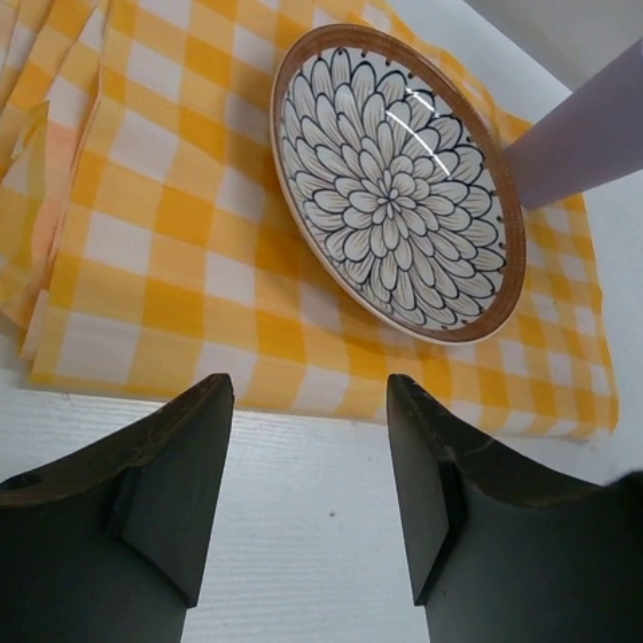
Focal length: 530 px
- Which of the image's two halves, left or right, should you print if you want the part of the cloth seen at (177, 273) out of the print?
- Right
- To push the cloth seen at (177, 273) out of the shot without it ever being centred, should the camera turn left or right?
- Right
